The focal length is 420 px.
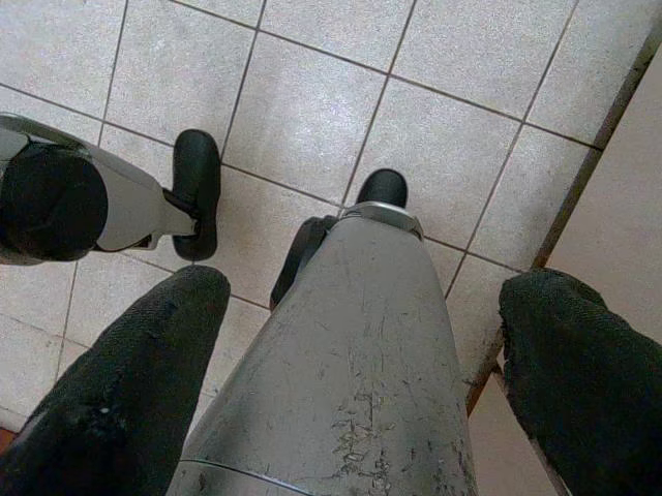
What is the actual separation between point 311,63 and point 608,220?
1.351 ft

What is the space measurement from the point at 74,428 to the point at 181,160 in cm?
57.4

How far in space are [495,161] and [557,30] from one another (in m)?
0.169

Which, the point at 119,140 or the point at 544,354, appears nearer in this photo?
the point at 544,354

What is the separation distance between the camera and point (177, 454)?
0.079m

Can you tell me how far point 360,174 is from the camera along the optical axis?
0.590 m

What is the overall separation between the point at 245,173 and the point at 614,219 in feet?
1.541

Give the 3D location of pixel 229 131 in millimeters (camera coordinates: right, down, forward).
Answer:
(-146, -159, 599)

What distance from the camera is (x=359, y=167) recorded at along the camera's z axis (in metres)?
0.586

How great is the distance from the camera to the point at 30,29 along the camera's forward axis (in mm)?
604

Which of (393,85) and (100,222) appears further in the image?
(393,85)

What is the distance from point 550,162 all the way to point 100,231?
526 millimetres

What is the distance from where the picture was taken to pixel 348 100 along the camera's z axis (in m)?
0.566

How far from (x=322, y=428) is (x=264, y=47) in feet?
1.853

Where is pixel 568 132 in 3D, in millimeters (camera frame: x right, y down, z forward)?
(305, -141, 535)

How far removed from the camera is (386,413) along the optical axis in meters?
0.108

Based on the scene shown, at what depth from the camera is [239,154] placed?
1.987ft

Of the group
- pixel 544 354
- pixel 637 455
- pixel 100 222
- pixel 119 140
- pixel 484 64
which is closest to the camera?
pixel 637 455

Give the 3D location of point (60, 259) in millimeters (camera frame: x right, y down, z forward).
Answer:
(-195, 13, 300)

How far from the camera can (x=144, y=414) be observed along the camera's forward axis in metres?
0.065

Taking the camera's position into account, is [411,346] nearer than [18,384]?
Yes

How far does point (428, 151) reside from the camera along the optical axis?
56.7 centimetres

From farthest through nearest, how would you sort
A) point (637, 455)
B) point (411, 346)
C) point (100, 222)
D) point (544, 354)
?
point (100, 222)
point (411, 346)
point (544, 354)
point (637, 455)
